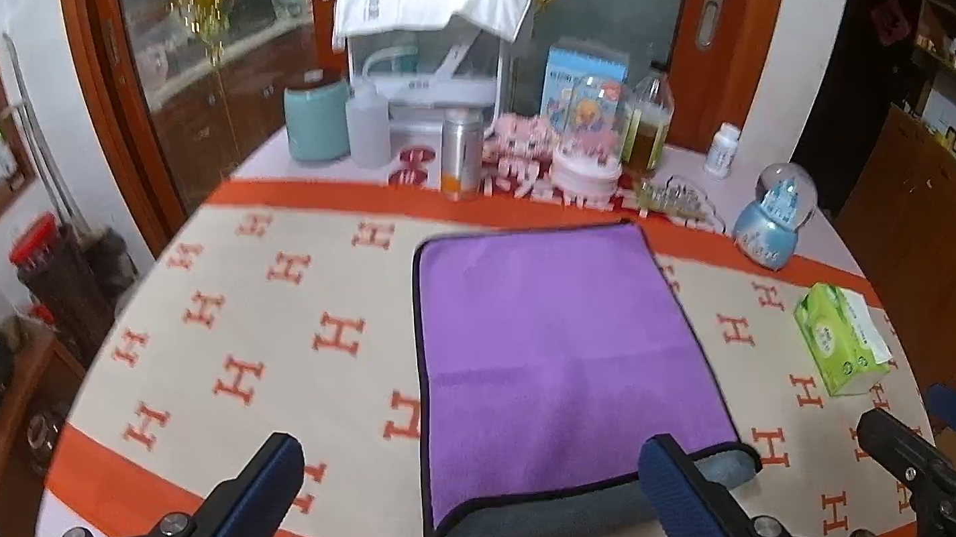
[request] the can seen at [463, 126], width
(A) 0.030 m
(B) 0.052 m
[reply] (B)
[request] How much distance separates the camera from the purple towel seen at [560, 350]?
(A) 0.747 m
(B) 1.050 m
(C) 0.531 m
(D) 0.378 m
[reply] (D)
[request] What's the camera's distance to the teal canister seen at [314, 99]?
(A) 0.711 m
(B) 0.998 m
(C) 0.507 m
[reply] (C)
